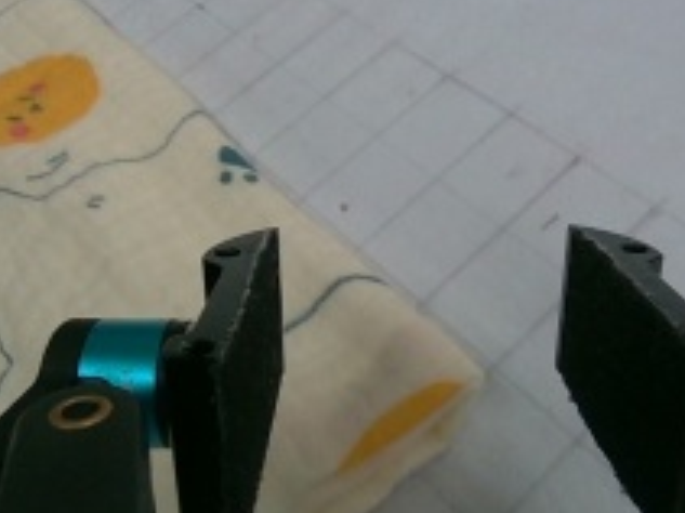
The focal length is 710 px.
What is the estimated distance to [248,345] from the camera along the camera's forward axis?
3.20 inches

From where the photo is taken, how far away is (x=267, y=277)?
0.094m

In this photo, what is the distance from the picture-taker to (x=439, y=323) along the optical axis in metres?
0.139

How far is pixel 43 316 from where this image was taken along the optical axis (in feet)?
0.497

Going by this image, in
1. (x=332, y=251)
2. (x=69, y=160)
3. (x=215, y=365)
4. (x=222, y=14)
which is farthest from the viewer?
(x=222, y=14)

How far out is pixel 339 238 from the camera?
0.506ft

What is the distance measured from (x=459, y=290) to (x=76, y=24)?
130mm

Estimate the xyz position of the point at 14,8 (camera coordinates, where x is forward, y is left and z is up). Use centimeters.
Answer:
(20.6, 9.6, 7.2)

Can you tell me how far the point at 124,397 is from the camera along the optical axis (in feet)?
0.227

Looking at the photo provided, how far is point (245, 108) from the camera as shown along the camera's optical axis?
0.592 feet

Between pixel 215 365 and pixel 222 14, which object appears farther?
pixel 222 14

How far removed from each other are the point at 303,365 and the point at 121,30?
0.130 metres

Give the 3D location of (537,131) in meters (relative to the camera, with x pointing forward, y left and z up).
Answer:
(0.158, -0.044, 0.028)

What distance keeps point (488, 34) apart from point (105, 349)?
134 millimetres

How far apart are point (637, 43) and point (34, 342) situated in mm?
152

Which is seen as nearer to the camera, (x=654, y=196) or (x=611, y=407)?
(x=611, y=407)

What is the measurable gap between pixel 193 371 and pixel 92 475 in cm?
1.5

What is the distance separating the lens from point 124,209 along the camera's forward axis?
0.510 ft

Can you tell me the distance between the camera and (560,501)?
0.117 metres

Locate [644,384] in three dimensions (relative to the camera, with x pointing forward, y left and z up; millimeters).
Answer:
(77, -33, -14)

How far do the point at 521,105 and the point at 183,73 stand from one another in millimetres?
91

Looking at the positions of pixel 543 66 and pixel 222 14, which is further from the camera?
pixel 222 14

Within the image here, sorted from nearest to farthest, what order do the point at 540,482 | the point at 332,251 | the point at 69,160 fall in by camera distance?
the point at 540,482, the point at 332,251, the point at 69,160
